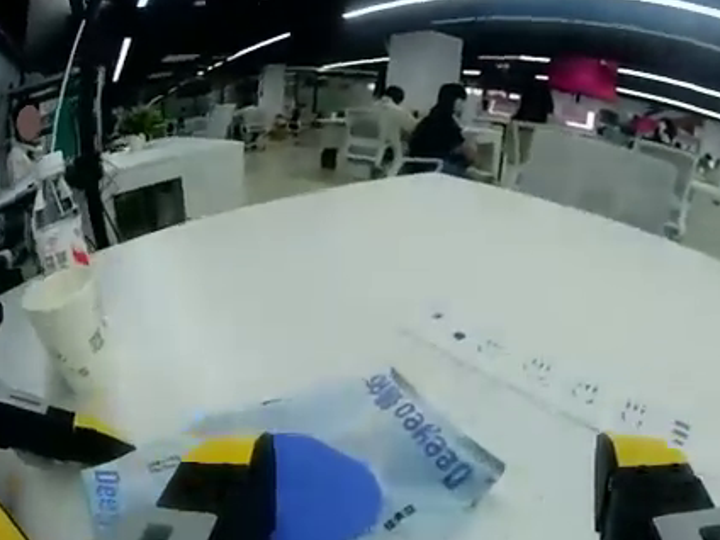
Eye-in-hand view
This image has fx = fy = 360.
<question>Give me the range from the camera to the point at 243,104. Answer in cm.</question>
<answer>509.3 cm</answer>
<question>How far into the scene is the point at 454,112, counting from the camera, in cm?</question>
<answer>267.9 cm</answer>
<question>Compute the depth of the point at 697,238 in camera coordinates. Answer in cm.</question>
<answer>177.5 cm</answer>
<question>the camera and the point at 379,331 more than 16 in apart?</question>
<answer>no</answer>
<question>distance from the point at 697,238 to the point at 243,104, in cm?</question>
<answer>596.2 cm</answer>
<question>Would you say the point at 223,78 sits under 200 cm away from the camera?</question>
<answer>no</answer>
